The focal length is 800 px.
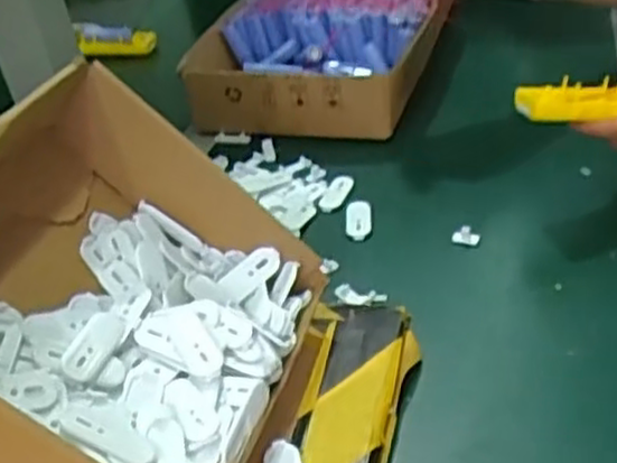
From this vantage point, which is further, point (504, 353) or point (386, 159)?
point (386, 159)

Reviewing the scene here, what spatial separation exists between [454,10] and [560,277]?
37.2 centimetres

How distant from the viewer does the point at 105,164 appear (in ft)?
1.668

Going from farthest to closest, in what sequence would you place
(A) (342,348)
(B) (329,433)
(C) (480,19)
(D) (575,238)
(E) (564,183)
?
(C) (480,19) > (E) (564,183) > (D) (575,238) > (A) (342,348) > (B) (329,433)

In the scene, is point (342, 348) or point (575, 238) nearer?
point (342, 348)

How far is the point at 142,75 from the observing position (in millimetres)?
1063

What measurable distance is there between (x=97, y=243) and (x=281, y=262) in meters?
0.111

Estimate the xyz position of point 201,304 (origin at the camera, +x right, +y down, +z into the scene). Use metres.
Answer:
(-0.062, 0.042, 0.473)

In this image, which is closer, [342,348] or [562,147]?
[342,348]

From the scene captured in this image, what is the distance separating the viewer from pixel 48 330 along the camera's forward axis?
0.431m

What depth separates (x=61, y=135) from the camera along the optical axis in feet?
1.650

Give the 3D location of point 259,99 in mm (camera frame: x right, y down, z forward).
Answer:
(-46, -124, 754)

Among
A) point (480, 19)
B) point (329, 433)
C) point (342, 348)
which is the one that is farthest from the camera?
point (480, 19)

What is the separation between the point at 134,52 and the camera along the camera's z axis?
3.392ft

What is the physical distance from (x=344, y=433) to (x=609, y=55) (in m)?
0.669

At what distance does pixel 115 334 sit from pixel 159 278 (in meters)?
0.051

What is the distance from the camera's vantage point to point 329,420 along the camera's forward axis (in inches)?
18.30

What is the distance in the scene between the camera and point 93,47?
1.032 meters

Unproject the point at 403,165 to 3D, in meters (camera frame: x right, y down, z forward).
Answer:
(0.085, -0.059, 0.709)

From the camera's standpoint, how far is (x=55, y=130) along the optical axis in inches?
19.72

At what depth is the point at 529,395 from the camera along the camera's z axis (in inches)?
19.18

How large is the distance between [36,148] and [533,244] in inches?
14.11

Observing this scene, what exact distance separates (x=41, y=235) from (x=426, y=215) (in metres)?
0.302
